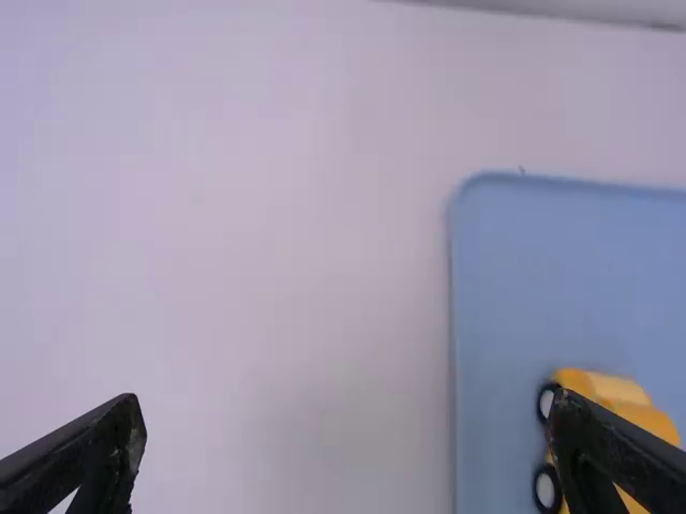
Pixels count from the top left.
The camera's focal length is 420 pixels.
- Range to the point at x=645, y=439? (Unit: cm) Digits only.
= 6.8
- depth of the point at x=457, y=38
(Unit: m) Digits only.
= 0.365
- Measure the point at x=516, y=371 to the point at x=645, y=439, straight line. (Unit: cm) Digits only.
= 22.2
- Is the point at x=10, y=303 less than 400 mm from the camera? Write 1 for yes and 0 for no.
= 1
